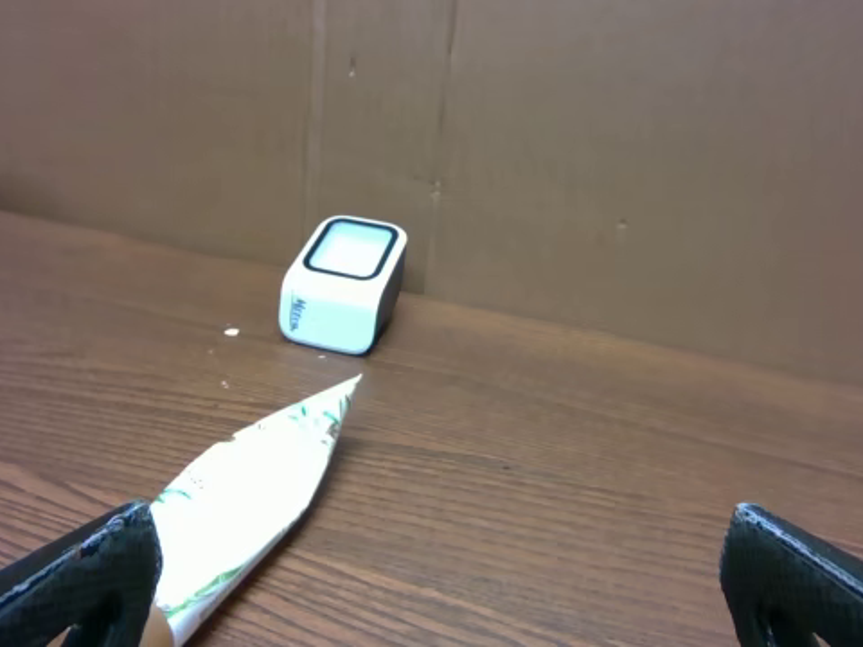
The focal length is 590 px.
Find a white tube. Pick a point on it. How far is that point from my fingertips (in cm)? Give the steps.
Where the fingertips would meet: pixel (435, 535), depth ≈ 9.5 cm
White tube: pixel (229, 509), depth ≈ 29.0 cm
Forward = object depth - fingertip depth = 29.0 - 9.5 = 19.5 cm
Right of the fingertips ≈ -10.4 cm
Down from the fingertips ≈ 5.9 cm
Straight-line distance = √(forward² + right² + down²) = √(19.5² + (-10.4)² + 5.9²) = 22.9 cm
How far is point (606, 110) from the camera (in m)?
0.553
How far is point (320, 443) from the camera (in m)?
0.350
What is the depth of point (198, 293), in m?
0.601
